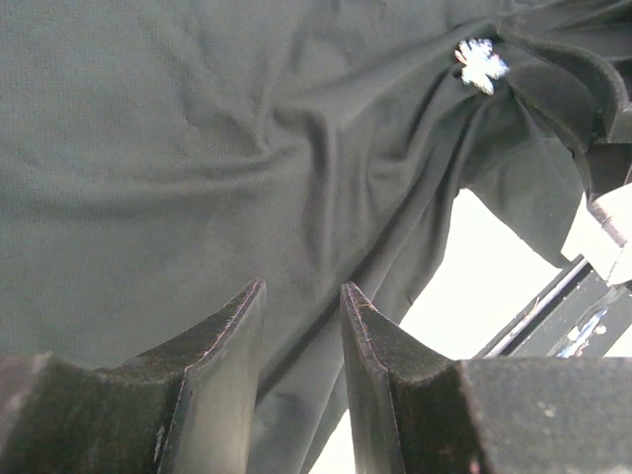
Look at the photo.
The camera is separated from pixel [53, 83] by 0.167 m.
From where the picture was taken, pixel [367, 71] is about 0.235 m away.
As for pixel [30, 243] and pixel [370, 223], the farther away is pixel [370, 223].
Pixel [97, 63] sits 0.172 m from the camera.
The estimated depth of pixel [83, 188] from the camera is 0.180 m.
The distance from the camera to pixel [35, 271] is 0.179 m.
